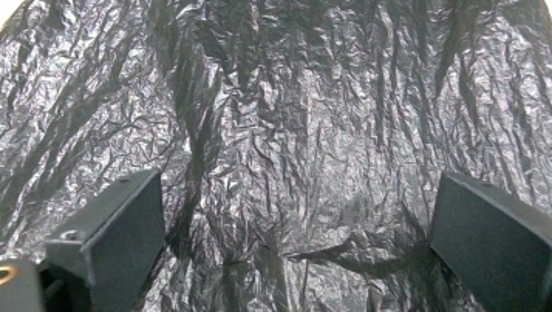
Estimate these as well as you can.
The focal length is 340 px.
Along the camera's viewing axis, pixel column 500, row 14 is 16.7cm out.
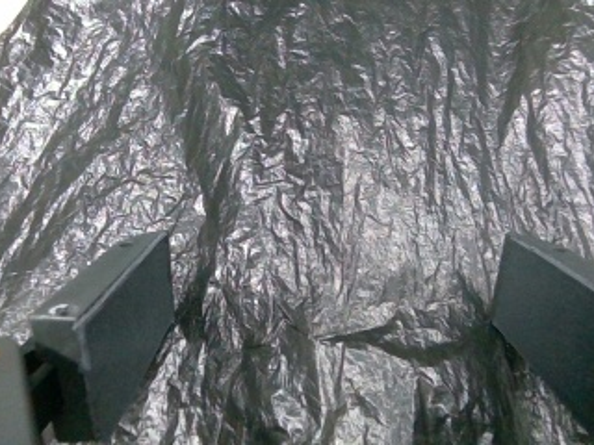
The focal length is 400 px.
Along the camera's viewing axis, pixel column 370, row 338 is 11.6cm out.
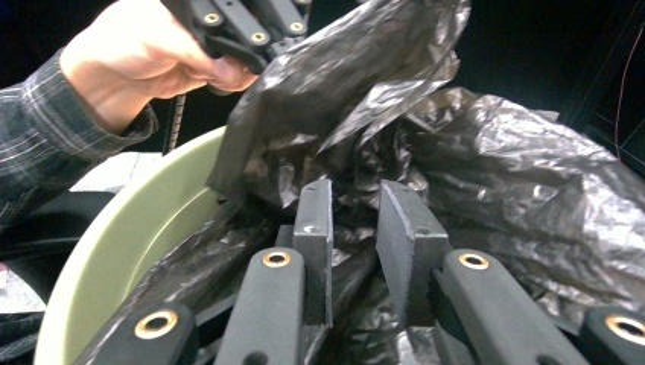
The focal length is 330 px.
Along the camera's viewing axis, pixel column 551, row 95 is 146.1cm out.
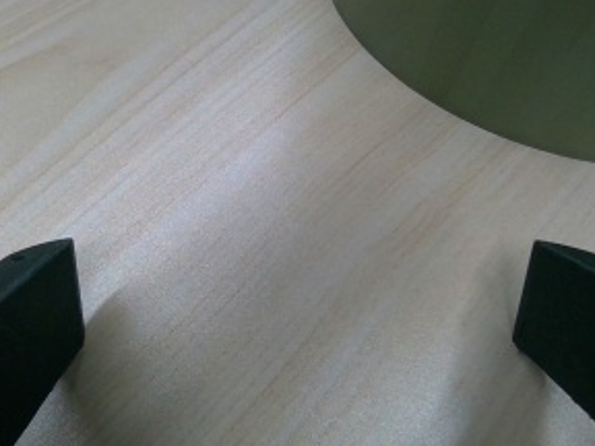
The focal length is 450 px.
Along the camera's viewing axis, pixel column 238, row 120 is 12.4cm out.
